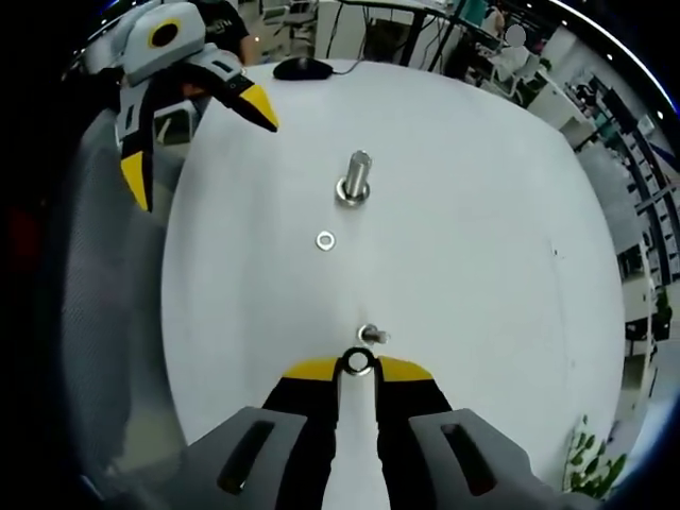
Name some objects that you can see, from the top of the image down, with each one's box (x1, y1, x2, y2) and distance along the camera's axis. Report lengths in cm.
1. large metal bolt: [336, 151, 372, 206], 21.5 cm
2. small metal bolt: [357, 324, 390, 344], 19.0 cm

